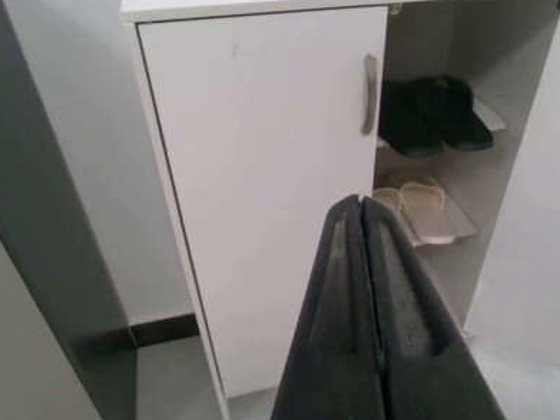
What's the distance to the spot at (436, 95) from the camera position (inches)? 23.9
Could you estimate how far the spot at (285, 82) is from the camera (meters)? 0.436
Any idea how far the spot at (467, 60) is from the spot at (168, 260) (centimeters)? 58.8
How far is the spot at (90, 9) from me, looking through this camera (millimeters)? 608
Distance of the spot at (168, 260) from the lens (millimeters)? 846
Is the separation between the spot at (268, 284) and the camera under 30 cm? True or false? False.
